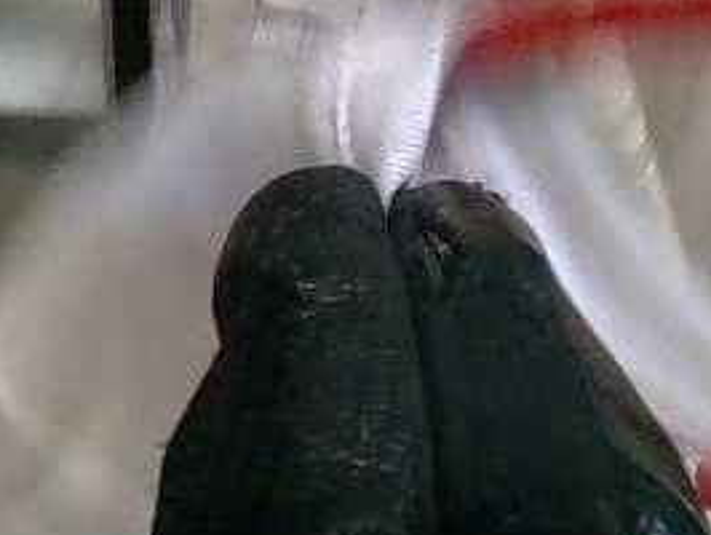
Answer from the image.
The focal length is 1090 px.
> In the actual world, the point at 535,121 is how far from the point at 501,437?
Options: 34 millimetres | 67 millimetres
67 millimetres
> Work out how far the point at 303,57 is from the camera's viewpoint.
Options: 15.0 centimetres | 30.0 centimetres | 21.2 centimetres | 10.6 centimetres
10.6 centimetres
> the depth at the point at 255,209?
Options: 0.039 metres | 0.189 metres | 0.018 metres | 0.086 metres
0.086 metres
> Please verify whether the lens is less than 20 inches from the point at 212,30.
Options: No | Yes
No
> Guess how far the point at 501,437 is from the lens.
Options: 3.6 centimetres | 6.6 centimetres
6.6 centimetres
